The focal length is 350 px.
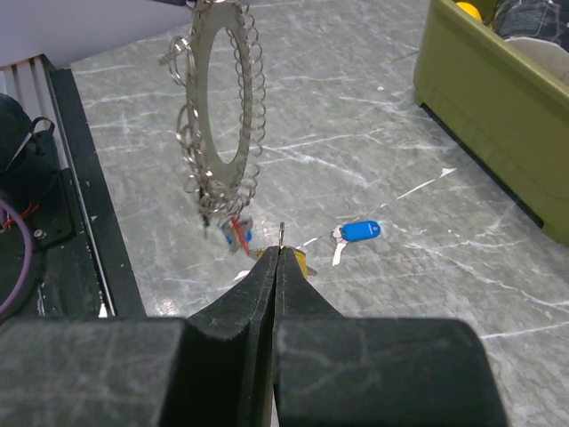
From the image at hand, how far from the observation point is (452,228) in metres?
0.428

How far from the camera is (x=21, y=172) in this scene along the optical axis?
417mm

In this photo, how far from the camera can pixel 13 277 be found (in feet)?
1.339

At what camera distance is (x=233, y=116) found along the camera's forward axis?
532 millimetres

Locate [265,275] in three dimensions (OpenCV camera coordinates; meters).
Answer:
(-0.008, 0.020, 0.109)

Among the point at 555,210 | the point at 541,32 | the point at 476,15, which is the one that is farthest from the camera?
the point at 476,15

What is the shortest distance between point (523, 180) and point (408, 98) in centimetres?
21.3

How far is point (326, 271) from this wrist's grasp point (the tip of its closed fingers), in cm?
26.5

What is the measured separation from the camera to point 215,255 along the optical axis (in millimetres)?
420

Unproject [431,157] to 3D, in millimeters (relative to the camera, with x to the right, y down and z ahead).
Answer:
(195, -76, 483)

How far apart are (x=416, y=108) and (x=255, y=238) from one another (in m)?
0.316

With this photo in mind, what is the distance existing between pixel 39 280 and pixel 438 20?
1.841 ft

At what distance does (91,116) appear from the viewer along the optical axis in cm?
54.5

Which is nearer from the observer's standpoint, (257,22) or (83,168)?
(83,168)

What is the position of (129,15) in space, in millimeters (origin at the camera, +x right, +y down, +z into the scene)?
(-292, -354, 625)

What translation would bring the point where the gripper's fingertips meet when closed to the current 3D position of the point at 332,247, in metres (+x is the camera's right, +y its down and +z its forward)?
(0.054, 0.025, 0.270)

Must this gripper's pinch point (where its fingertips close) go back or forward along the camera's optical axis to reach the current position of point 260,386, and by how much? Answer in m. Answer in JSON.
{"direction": "back", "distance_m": 0.085}

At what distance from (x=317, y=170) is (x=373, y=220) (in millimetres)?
103

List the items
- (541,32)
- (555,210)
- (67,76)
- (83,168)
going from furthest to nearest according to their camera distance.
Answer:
(67,76) → (83,168) → (555,210) → (541,32)

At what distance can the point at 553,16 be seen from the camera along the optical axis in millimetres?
349

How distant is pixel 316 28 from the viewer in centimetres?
63.6

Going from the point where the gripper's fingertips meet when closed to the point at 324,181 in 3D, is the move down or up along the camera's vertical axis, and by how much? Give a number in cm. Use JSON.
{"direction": "up", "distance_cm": 5.8}

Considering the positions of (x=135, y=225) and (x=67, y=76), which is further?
(x=67, y=76)

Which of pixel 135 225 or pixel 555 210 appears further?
pixel 135 225

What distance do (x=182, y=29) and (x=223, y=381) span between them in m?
0.734

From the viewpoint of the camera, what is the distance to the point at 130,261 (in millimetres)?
420

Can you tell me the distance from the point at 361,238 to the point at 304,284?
0.330 m
